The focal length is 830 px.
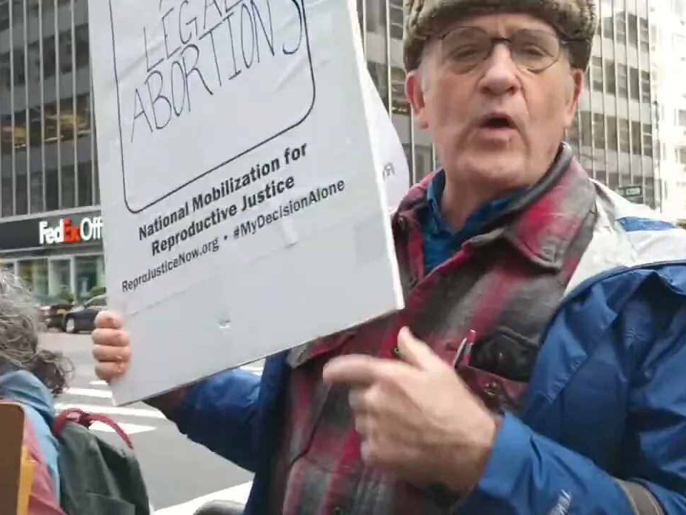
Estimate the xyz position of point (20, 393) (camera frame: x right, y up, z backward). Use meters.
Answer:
(-0.84, -0.35, -2.16)

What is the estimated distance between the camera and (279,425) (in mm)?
1677

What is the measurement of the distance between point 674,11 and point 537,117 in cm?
5413

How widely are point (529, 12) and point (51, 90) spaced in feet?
126

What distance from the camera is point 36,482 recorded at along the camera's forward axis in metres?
1.87

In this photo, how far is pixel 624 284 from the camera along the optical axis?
1227 mm

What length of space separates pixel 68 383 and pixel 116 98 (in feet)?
3.93

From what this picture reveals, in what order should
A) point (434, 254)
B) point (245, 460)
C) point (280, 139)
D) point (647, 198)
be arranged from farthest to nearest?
point (647, 198)
point (245, 460)
point (434, 254)
point (280, 139)

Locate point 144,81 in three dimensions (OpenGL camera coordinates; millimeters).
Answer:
(-390, 347, -1633)

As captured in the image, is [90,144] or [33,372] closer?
[33,372]

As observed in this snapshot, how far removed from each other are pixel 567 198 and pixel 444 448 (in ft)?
1.76

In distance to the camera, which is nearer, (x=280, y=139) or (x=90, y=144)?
(x=280, y=139)

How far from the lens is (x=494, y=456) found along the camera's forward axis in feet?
3.54

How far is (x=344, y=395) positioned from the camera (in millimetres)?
1474

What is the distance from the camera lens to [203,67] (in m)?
1.46

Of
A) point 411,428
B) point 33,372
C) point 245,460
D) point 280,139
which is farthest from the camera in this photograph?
point 33,372

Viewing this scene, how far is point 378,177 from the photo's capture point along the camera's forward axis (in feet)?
3.68

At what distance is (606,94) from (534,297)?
145 feet

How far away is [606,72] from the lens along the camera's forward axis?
4264 centimetres

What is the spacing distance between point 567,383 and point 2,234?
4066 cm

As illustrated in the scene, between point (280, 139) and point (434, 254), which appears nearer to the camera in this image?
point (280, 139)

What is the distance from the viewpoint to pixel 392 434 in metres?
1.07

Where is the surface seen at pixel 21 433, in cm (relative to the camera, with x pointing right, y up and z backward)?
(-53, -29, -137)
